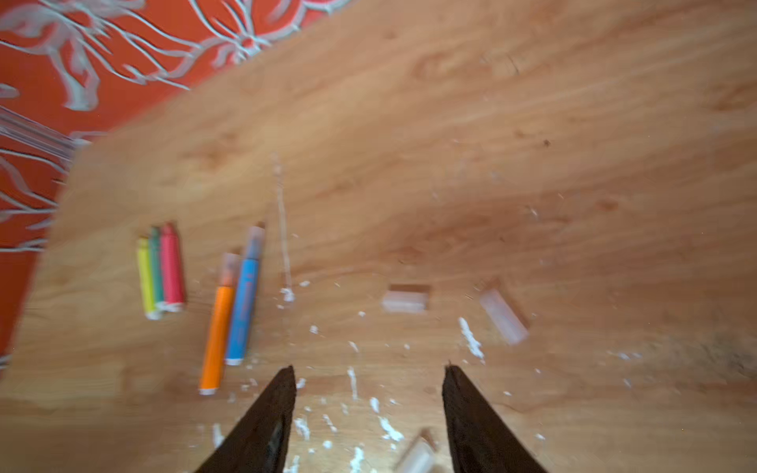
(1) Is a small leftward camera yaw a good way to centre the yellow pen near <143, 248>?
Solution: yes
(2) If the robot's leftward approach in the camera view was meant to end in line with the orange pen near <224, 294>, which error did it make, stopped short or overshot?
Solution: stopped short
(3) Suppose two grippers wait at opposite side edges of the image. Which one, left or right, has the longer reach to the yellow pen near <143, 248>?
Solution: right
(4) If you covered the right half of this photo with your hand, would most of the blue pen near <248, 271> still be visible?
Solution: yes
